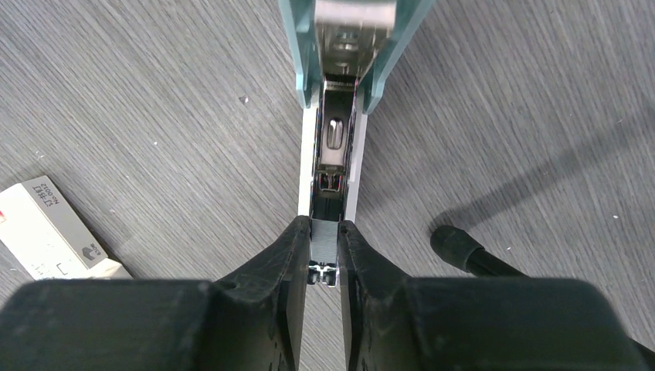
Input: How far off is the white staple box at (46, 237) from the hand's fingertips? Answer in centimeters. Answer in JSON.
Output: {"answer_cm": 14.4}
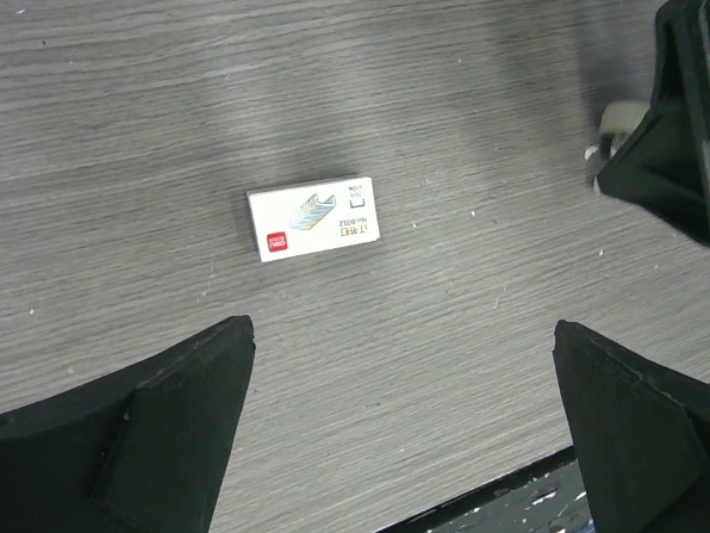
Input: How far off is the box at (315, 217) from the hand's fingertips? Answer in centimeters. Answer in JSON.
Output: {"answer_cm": 10.1}
